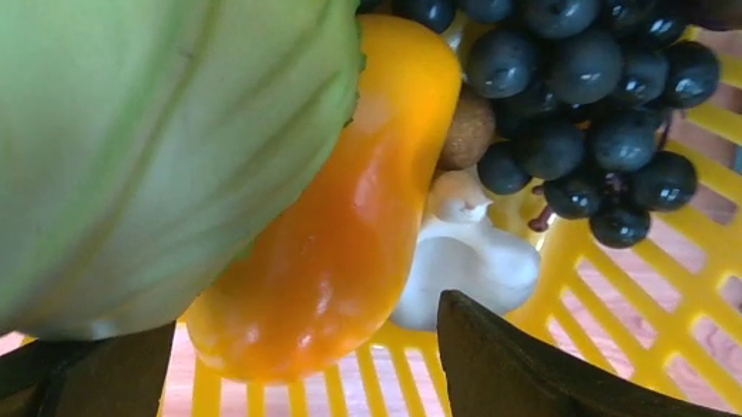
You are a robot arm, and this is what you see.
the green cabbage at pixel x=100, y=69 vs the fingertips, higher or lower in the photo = Higher
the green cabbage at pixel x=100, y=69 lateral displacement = Left: 2.1 cm
